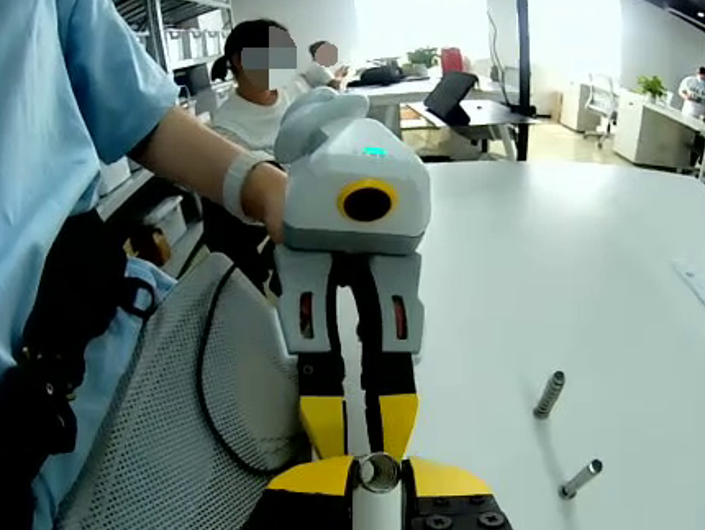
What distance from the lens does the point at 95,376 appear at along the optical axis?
16.4 centimetres

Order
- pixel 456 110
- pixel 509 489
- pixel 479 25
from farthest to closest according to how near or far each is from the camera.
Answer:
1. pixel 479 25
2. pixel 456 110
3. pixel 509 489

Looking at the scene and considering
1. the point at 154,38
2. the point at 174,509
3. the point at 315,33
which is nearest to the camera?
the point at 174,509

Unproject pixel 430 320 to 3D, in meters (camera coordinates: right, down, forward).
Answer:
(0.088, 0.063, 0.384)

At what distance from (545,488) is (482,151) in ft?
9.657

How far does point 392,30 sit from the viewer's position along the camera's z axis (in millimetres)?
3489

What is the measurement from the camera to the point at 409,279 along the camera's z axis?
0.634ft

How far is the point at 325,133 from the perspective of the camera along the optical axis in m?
0.158

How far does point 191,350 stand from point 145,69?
10.53 inches

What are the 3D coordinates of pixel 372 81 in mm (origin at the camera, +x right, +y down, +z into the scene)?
(157, -1589, 2702)

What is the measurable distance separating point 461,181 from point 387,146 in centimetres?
58.6

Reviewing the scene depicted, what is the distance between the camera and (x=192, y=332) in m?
0.262

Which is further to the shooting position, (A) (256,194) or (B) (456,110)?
(B) (456,110)

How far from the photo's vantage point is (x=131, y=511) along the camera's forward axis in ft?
0.486

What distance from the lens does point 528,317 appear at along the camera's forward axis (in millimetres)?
365

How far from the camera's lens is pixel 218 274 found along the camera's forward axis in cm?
30.4

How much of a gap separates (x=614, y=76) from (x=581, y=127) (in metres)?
1.042

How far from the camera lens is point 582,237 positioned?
48.4cm

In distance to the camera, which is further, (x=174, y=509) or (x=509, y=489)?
(x=509, y=489)

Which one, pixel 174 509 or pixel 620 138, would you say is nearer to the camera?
pixel 174 509

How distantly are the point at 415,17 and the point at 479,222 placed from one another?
4.052 meters

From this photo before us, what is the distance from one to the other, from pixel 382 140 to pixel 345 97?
0.108 feet

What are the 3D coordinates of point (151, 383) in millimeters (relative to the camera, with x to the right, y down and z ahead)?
(-148, 82, 213)
